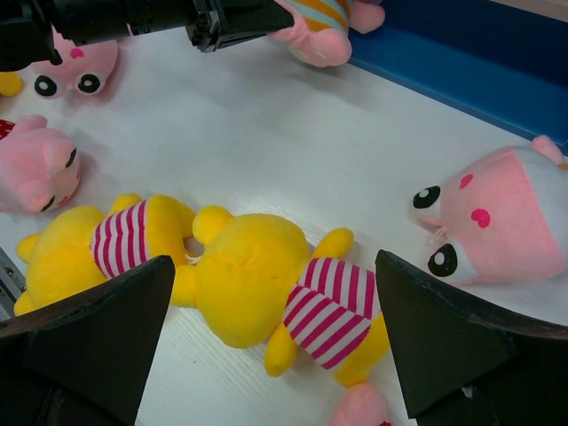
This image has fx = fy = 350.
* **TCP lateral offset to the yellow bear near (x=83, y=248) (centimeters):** left 18.6
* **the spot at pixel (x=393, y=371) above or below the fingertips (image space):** below
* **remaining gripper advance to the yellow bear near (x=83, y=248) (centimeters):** 10.8
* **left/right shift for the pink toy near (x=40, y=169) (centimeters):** left 27.2
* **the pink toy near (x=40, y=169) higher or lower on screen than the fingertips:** higher
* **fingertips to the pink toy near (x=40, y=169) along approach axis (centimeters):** 21.4
